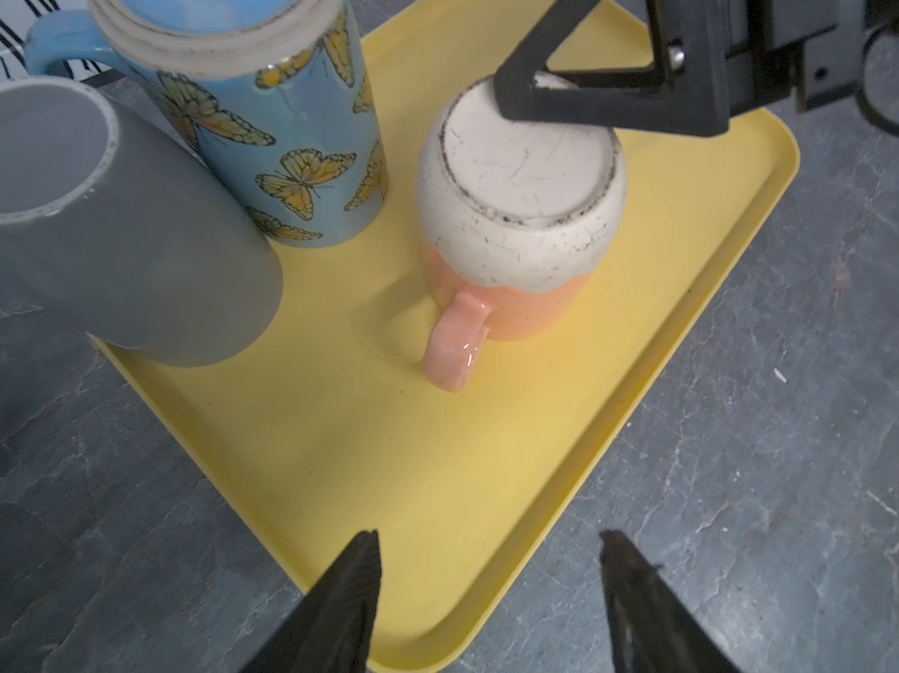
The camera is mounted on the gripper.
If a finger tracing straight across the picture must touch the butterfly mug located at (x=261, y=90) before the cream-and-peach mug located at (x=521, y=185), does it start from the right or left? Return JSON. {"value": "left"}
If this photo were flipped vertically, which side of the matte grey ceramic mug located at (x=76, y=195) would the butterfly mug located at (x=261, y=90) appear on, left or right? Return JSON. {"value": "right"}
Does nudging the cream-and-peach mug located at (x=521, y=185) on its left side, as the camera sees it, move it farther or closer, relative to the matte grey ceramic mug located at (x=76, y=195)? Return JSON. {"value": "farther"}
